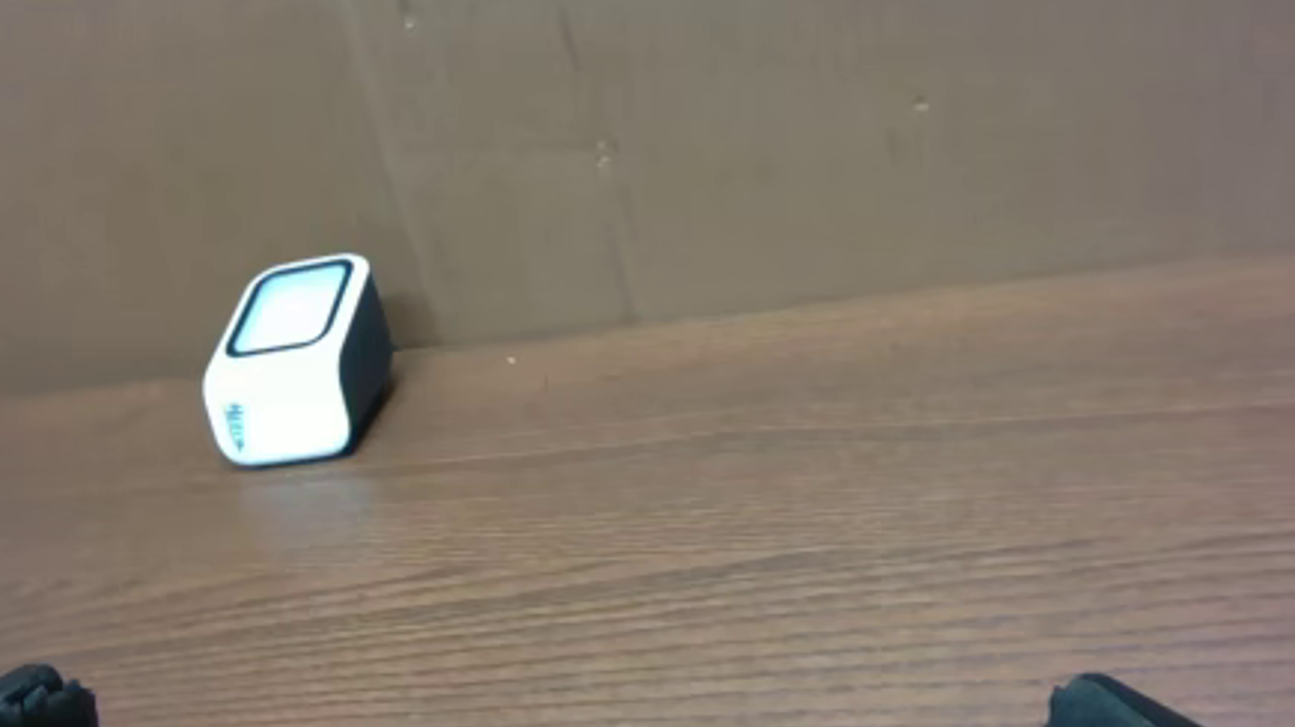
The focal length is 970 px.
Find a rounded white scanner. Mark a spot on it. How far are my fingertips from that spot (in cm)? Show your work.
Where the fingertips would meet: pixel (584, 720), depth ~ 9.5 cm
Rounded white scanner: pixel (302, 359), depth ~ 56.5 cm
Ahead = object depth - fingertip depth = 56.5 - 9.5 = 47.0 cm
Right of the fingertips ~ -16.6 cm
Down from the fingertips ~ -3.9 cm
Total distance = sqrt(ahead**2 + right**2 + down**2) = sqrt(47.0**2 + (-16.6)**2 + (-3.9)**2) = 50.0 cm
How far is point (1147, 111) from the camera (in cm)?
52.9
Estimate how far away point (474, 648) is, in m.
0.40
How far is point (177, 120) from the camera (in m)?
0.68
